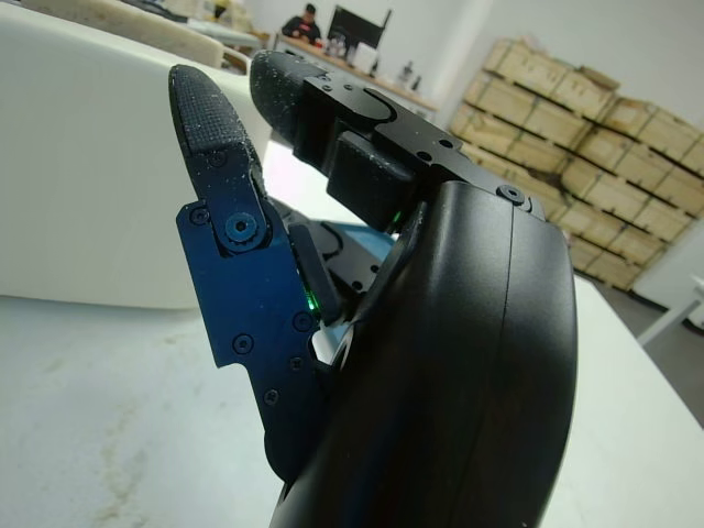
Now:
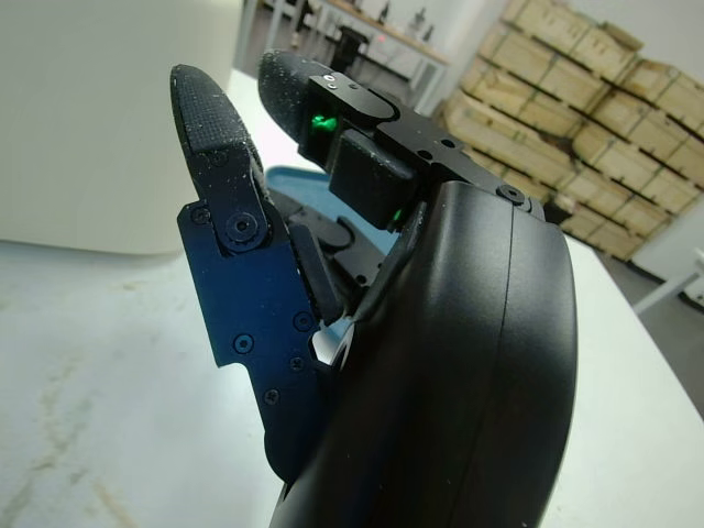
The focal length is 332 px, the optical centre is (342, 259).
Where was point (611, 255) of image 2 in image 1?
[611, 285]
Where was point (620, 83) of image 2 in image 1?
[602, 120]
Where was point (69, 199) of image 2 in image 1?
[124, 263]
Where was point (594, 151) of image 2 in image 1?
[583, 185]
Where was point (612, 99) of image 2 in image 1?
[595, 136]
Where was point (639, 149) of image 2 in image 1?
[626, 181]
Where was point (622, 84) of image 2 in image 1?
[603, 121]
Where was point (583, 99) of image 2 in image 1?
[567, 137]
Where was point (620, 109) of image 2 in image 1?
[604, 144]
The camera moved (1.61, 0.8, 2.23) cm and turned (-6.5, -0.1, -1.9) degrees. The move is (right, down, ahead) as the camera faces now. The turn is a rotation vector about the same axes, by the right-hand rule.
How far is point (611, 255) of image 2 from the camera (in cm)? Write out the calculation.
In image 1: (611, 285)
Lens distortion: small
Without the rotation = (611, 285) rotated by (6.5, 0.1, 1.9) degrees = (611, 256)
Parallax in y = 256 - 255 = 1 px, too small to triangulate
Estimated depth: about 314.6 cm
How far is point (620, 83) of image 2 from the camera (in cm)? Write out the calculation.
In image 1: (602, 120)
Lens distortion: small
Without the rotation = (602, 120) rotated by (6.5, 0.1, 1.9) degrees = (623, 83)
Parallax in x = 623 - 620 = 3 px, too small to triangulate
Estimated depth: about 242.8 cm
